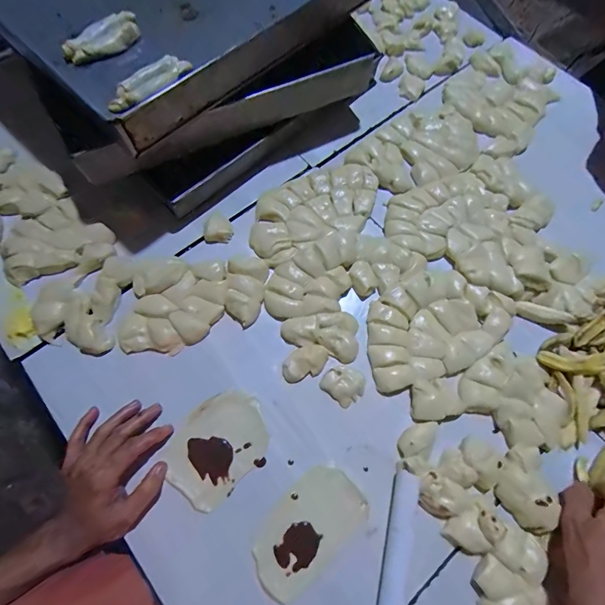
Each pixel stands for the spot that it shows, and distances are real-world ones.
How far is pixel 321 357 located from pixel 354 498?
0.543 feet

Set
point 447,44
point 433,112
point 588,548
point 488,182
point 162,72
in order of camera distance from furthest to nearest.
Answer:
point 447,44 → point 433,112 → point 488,182 → point 162,72 → point 588,548

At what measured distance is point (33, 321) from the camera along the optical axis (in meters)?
0.436

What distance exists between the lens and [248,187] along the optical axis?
52.9 cm

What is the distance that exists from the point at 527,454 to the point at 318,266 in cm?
33.9

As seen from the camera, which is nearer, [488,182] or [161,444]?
[161,444]

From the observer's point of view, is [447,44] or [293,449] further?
[447,44]

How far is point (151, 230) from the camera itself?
55.8 cm

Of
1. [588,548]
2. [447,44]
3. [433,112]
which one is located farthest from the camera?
[447,44]

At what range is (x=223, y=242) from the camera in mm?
502

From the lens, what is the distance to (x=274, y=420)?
16.60 inches

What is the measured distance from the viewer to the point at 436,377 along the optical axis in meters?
0.430

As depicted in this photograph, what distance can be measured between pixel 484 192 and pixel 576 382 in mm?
294

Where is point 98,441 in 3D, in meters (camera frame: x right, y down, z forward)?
(-0.227, 0.154, 0.381)

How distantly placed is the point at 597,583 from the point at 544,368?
8.68 inches

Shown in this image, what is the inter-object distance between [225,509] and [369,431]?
18.9 centimetres

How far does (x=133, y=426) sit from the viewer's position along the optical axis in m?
0.389

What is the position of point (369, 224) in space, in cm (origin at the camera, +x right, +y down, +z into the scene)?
(10.0, -11.7, 51.4)

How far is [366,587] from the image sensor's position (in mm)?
364

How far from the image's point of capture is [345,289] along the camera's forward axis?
18.74 inches

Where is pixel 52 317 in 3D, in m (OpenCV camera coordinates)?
(-0.320, 0.019, 0.438)

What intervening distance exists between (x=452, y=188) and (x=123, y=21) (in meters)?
0.516
